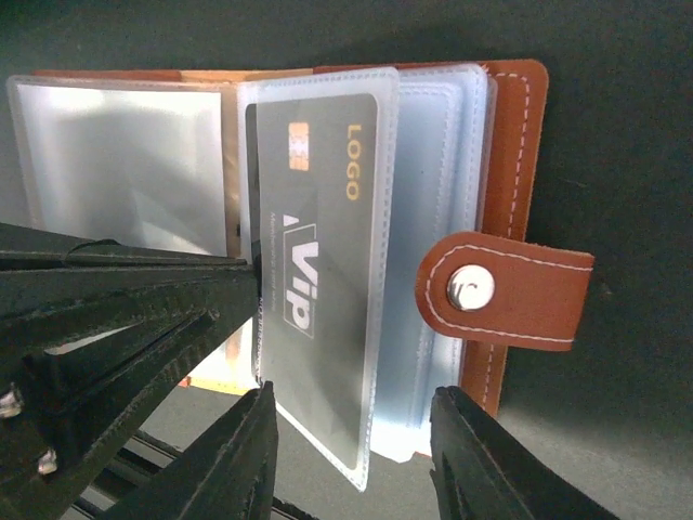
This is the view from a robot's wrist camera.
The point at x=395, y=341 sits 11 cm from the camera.
Going straight from the point at x=340, y=492 to the point at x=235, y=415 covers 9 cm.
The point at x=685, y=287 lies at roughly 9 cm from the camera.
The image puts the point at x=235, y=415 at a depth of 8 cm.
The image puts the point at x=151, y=68 at a depth of 14 cm.
The distance between the lens and the point at x=340, y=492 is 14 cm.
In camera coordinates, the point at x=353, y=54 has a depth of 11 cm.
The point at x=217, y=23 has a depth from the camera of 13 cm.
